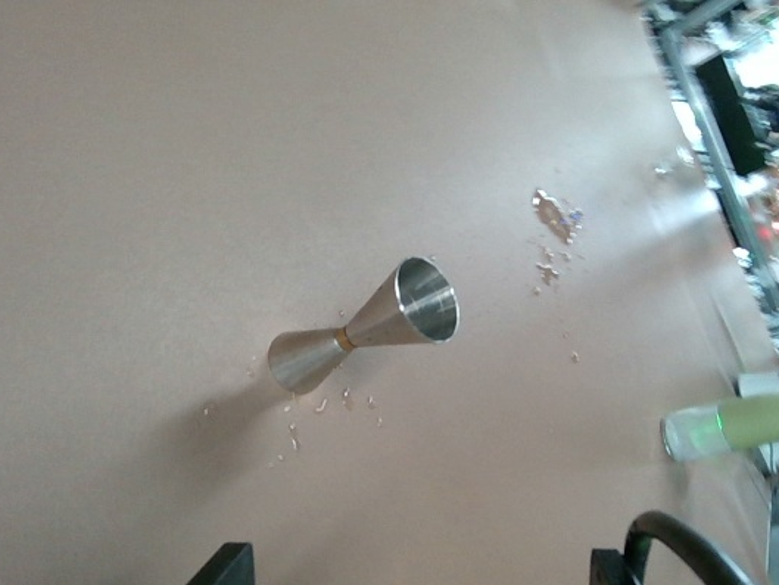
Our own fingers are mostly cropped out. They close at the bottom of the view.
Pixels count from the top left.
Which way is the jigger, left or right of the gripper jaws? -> left
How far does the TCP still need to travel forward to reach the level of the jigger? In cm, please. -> 13.6 centimeters
